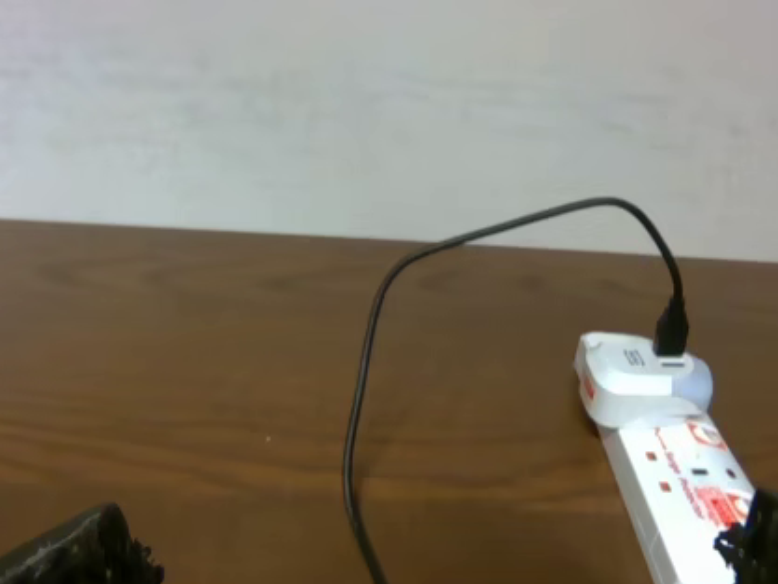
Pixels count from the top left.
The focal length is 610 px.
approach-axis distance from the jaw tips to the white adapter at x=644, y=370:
22.3 centimeters.
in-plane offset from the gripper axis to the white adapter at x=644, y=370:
Right by 12.0 centimeters, down by 8.5 centimeters.
